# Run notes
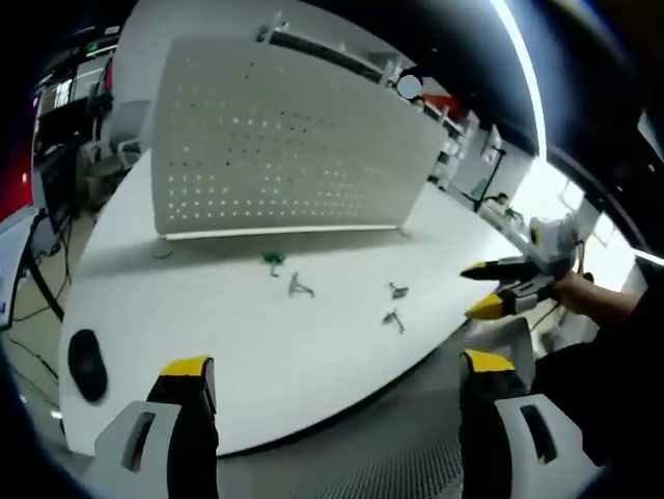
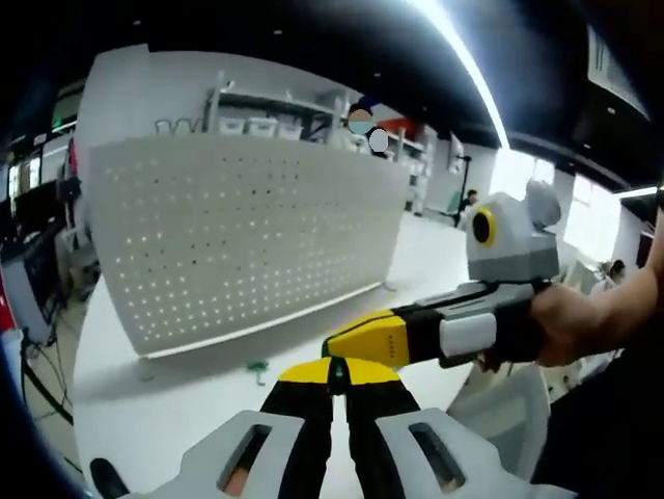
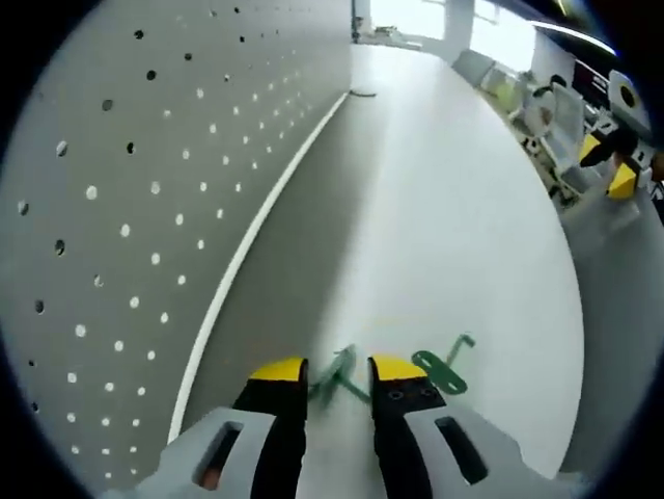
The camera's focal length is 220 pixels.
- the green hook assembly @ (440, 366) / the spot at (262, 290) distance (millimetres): 138
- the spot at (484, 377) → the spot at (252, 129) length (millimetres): 257
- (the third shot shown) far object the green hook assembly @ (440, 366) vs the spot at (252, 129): spot at (252, 129)
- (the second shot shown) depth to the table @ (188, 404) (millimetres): 227
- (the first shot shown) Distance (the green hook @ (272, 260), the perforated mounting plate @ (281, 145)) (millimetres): 213
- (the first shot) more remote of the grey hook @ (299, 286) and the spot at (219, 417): grey hook @ (299, 286)
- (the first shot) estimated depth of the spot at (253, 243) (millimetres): 428
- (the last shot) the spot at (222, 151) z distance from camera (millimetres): 119
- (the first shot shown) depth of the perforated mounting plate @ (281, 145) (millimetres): 358
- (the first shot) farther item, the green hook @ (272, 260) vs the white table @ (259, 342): green hook
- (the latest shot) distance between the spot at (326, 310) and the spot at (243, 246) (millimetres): 91
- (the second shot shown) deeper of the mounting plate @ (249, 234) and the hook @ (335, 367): mounting plate
